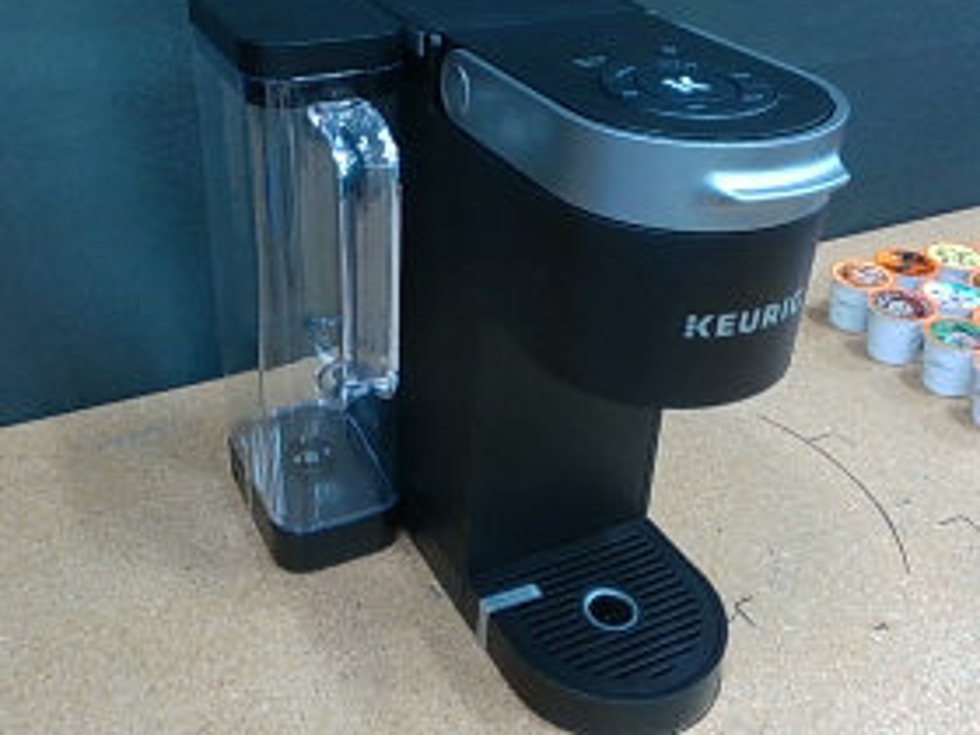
1. To slide the cup toward the lid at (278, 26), which way do I push it, right or left, from the camera's view?
Left
2. Reading the image line by line, starting at the top like a page of text, which of the cup or the lid comes earlier?
The lid
3. If you set aside whichever of the lid and the cup is farther from the camera, is the cup what remains?
No
4. If I stand where the camera is, which way do I move my hand to go from the lid to the cup, left or right?
Right
5. Someone ordered these by distance from the lens, farthest first: the cup, then the lid. Is that correct or wrong?
Correct
